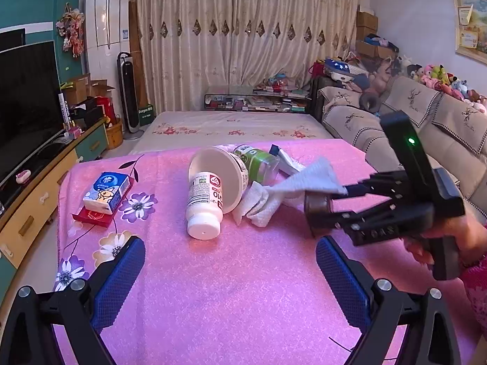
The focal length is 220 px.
In real life, the white bottle seen at (203, 214) is about 0.088 meters long.
The real-world width of the white bottle seen at (203, 214) is close to 0.043 meters.
